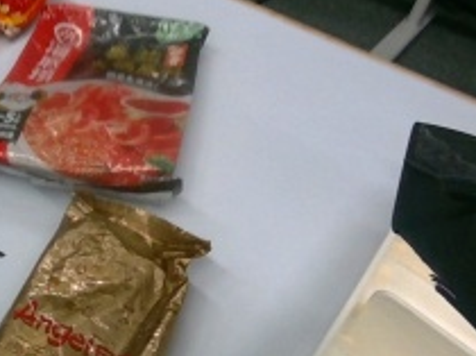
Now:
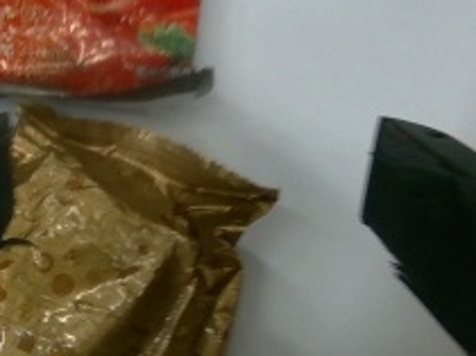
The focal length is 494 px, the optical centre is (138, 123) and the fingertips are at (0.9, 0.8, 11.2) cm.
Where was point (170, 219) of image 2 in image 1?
[152, 257]
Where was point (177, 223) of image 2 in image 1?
[156, 260]
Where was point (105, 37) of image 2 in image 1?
[125, 157]
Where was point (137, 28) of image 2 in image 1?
[143, 154]
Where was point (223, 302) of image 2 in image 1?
[175, 298]
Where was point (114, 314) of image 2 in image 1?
[116, 299]
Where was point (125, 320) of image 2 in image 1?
[122, 303]
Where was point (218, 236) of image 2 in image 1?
[176, 264]
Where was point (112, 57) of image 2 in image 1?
[128, 168]
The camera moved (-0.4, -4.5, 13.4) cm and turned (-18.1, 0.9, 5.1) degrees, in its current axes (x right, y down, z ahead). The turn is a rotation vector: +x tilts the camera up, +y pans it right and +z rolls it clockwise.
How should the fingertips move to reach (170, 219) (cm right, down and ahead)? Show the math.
Same point in image 1: (152, 257)
Lens distortion: small
Corrected for the turn = (152, 257) rotated by (18.1, -0.9, -5.1) degrees = (148, 97)
Disparity in y = 97 − 219 = -122 px
Pixels from centre = 97 − 123 = -26 px
Depth = (focal length × move down − pixels from centre × move ahead) ÷ disparity = (494 × (-4.5) − (-26) × 13.4) ÷ (-122) = (-2223 − (-348.4)) ÷ (-122) = -1874.6 ÷ (-122) = 15.4 cm
Right of the camera = (x − centre x) × depth ÷ focal length = (170 − 138) × 15.4 ÷ 494 = 1.0 cm
Down from the camera = (y − centre y) × depth ÷ focal length = (219 − 123) × 15.4 ÷ 494 = 3.0 cm
From the fingertips = (right, down, depth) − fingertips = (1.0, 3.0, 15.4) − (0.9, 0.8, 11.2) = (0.1, 2.2, 4.2) cm
Between the fingers? no
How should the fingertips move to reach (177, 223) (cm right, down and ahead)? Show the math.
Same point in image 1: (156, 260)
Lens distortion: small
Corrected for the turn = (156, 260) rotated by (18.1, -0.9, -5.1) degrees = (153, 99)
Disparity in y = 99 − 223 = -124 px
Pixels from centre = 99 − 123 = -24 px
Depth = (focal length × move down − pixels from centre × move ahead) ÷ disparity = (494 × (-4.5) − (-24) × 13.4) ÷ (-124) = (-2223 − (-321.6)) ÷ (-124) = -1901.4 ÷ (-124) = 15.3 cm
Right of the camera = (x − centre x) × depth ÷ focal length = (177 − 138) × 15.3 ÷ 494 = 1.2 cm
Down from the camera = (y − centre y) × depth ÷ focal length = (223 − 123) × 15.3 ÷ 494 = 3.1 cm
From the fingertips = (right, down, depth) − fingertips = (1.2, 3.1, 15.3) − (0.9, 0.8, 11.2) = (0.3, 2.3, 4.1) cm
Between the fingers? no
